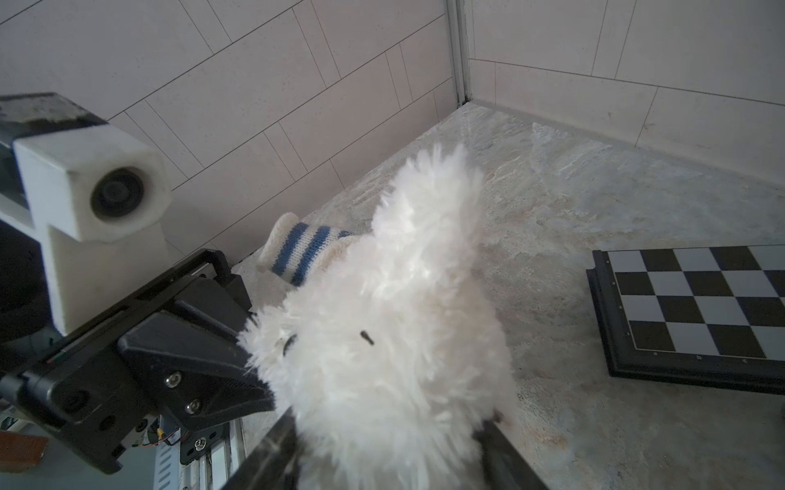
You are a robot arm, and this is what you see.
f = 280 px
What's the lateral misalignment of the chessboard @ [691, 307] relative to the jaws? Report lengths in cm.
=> 30.0 cm right
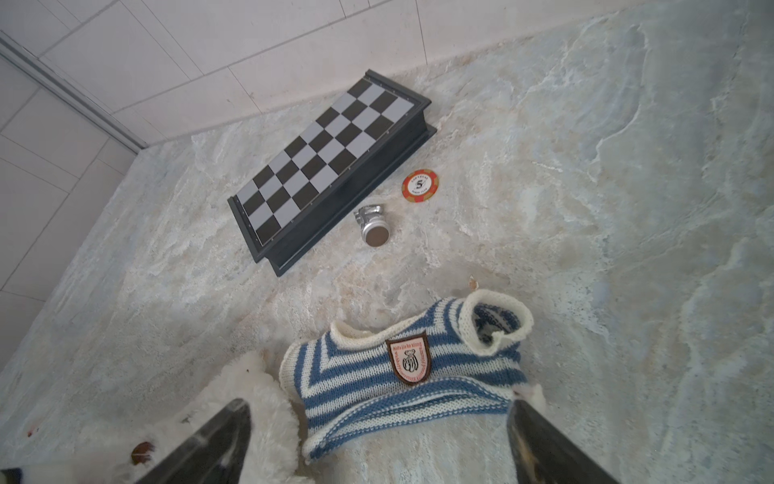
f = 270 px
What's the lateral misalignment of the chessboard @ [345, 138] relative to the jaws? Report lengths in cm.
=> 2.9 cm left
